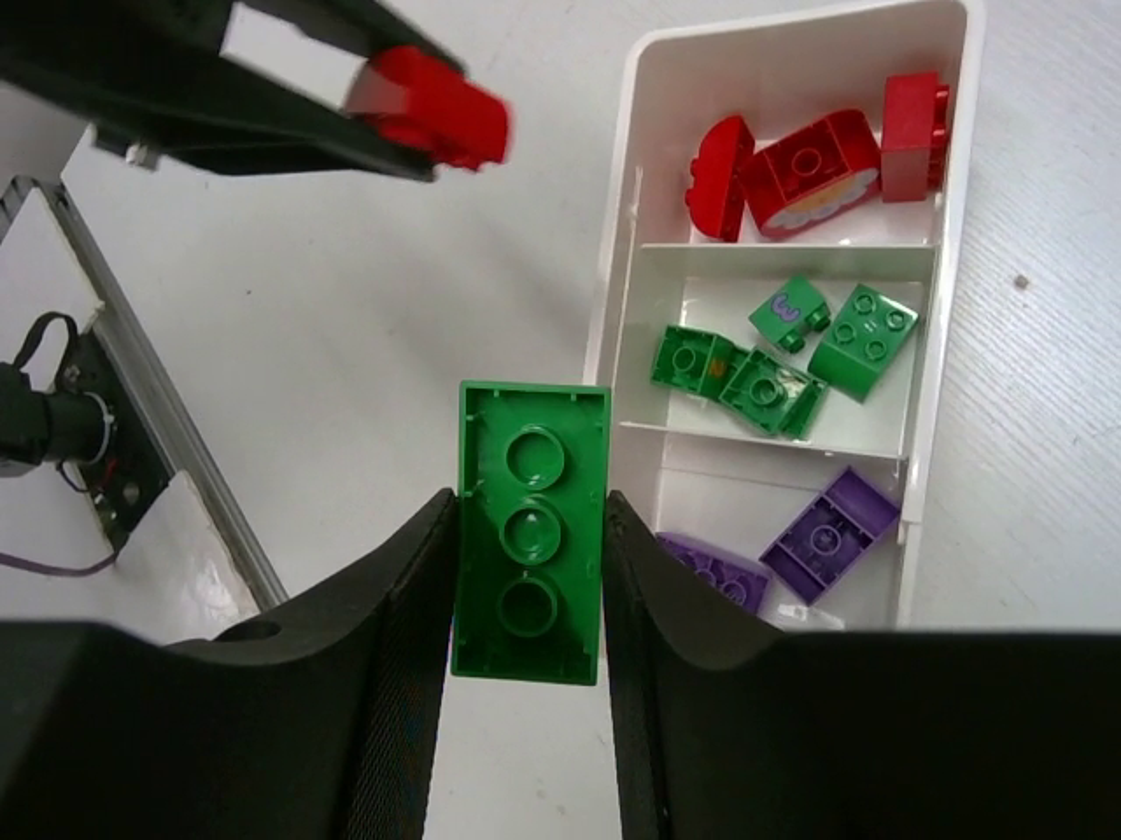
If I put my fingers on the left side of the purple lego at [850, 515], from the camera's view, are they between the purple lego at [850, 515] and the green plastic brick at [531, 438]?

Yes.

If this photo were printed on thin paper and viewed through the back against a light, would the green plastic brick at [531, 438] appear to the right or left of the purple lego at [850, 515]?

Right.

